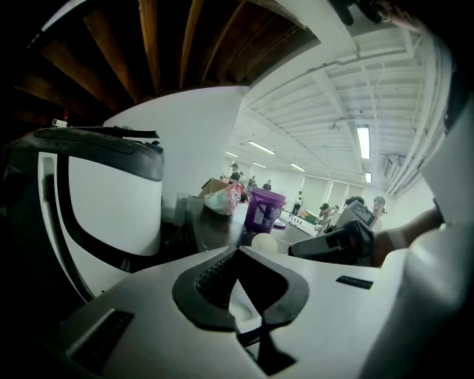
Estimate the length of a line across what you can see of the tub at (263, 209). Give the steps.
Real span ≈ 14.1 cm
Edge pixels: (247, 207), (279, 215)
Span in the image = √((279 − 247)² + (215 − 207)²) = 33 px
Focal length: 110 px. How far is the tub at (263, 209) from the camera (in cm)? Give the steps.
Distance = focal length × real span ÷ span in the image = 110 × 14.1 ÷ 33 = 47.0 cm
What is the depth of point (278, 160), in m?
4.903
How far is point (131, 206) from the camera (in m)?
0.248
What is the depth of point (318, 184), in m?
4.545
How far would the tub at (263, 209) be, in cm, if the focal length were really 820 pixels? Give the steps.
Distance = focal length × real span ÷ span in the image = 820 × 14.1 ÷ 33 = 350.4 cm
